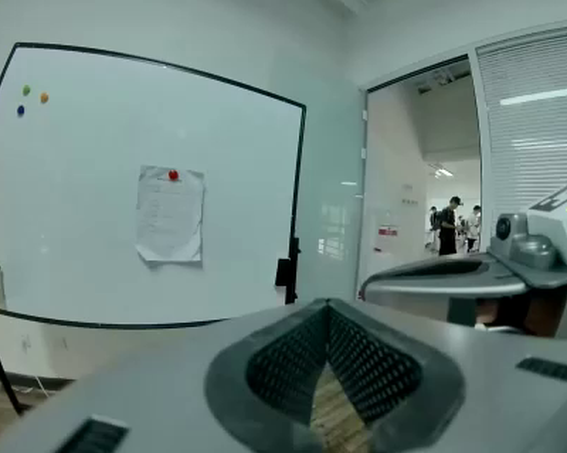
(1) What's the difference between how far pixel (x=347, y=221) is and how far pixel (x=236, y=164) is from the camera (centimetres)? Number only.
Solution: 85.1
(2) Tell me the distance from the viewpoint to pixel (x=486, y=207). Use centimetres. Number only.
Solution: 81.6
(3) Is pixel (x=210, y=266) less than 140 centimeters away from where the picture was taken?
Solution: yes
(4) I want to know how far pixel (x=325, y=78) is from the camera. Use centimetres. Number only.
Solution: 133.2
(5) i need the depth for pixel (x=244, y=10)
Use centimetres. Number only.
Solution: 111.8
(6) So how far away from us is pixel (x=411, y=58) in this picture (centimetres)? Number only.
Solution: 106.9
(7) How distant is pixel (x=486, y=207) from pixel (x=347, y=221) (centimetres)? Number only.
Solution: 94.9
